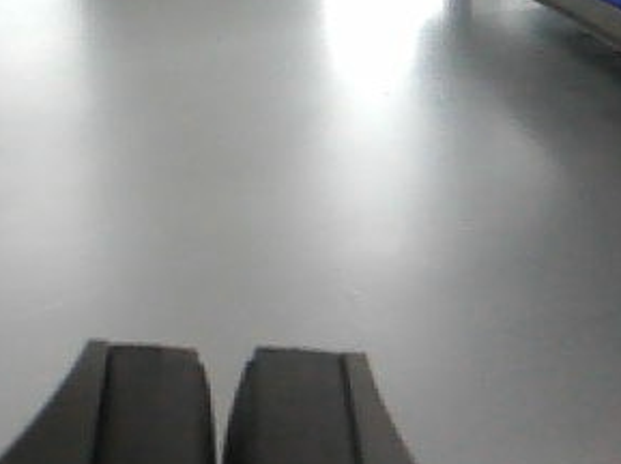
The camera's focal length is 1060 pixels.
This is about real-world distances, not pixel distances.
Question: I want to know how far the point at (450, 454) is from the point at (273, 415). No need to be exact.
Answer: About 1.4 m

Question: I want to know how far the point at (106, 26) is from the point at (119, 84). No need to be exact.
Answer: About 0.5 m

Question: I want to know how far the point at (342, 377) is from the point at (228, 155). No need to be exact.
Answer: About 2.1 m

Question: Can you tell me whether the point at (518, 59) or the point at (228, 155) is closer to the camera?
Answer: The point at (228, 155)

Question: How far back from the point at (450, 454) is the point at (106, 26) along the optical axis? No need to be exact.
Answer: About 1.5 m

